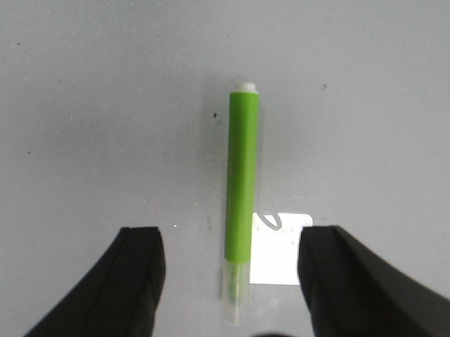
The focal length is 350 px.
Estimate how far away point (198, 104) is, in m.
0.202
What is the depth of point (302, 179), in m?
0.207
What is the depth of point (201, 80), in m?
0.201
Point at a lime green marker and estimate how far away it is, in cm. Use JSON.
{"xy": [244, 98], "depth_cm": 18.9}
